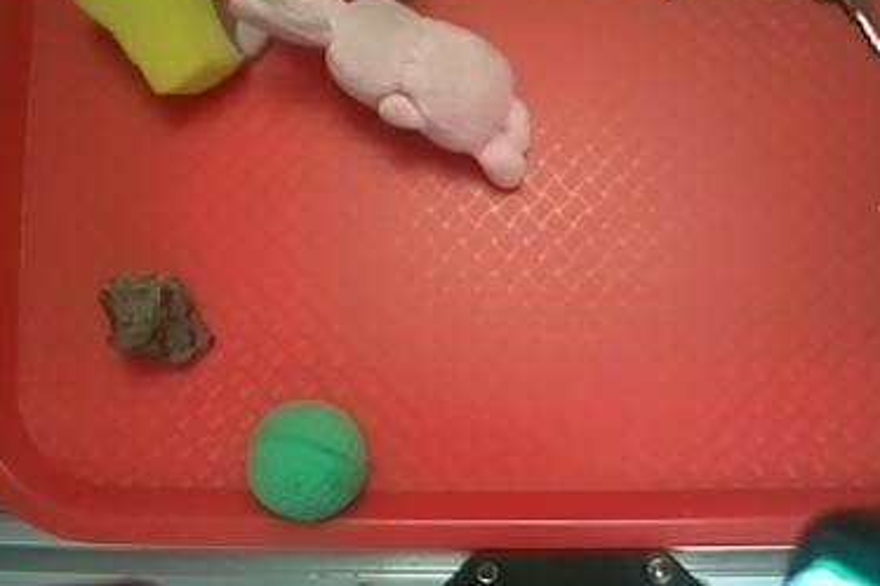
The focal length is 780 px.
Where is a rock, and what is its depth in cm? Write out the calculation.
Position in the image: (151, 318)
Edge pixels: (146, 274), (167, 364)
Span in pixels = sqrt((167 - 146)^2 + (364 - 274)^2) = 92 px
True span: about 3.1 cm
Distance from the camera = focal length * true span / span in pixels = 780 * 3.1 / 92 = 26.3 cm
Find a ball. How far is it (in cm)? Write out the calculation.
Position in the image: (309, 460)
Edge pixels: (307, 401), (307, 521)
Span in pixels = 521 - 401 = 120 px
True span: about 3.9 cm
Distance from the camera = focal length * true span / span in pixels = 780 * 3.9 / 120 = 25.4 cm
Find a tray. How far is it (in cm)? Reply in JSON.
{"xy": [735, 250], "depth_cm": 27.9}
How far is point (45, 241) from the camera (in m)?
0.28
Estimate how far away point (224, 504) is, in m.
0.27
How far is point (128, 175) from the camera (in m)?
0.28
